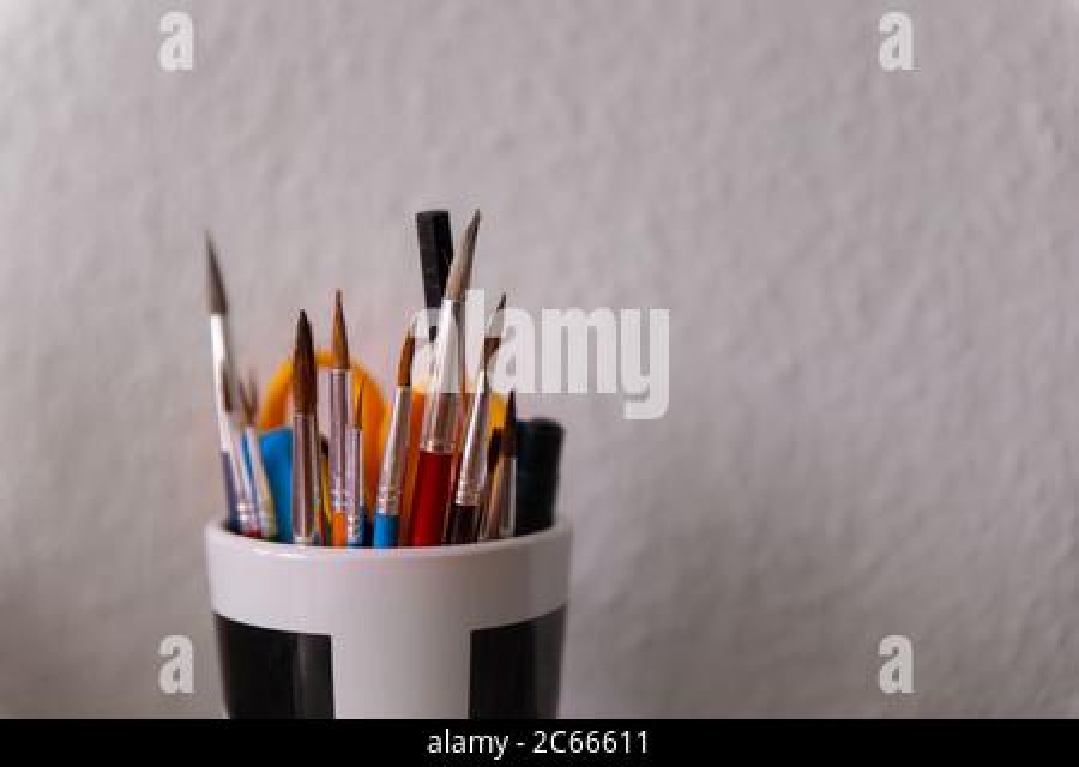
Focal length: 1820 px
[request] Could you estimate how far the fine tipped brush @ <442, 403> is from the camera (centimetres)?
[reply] Around 40.7 centimetres.
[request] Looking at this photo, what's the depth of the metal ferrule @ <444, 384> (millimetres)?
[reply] 408 millimetres, roughly.
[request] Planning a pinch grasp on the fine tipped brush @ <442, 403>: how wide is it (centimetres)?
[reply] About 0.8 centimetres.
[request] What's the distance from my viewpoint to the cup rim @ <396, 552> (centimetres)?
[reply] The camera is 39.9 centimetres from the cup rim @ <396, 552>.
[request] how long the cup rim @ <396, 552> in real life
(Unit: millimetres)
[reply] Estimated 83 millimetres.
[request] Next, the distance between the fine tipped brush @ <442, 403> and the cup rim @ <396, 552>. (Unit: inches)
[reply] Straight line: 1.4 inches.
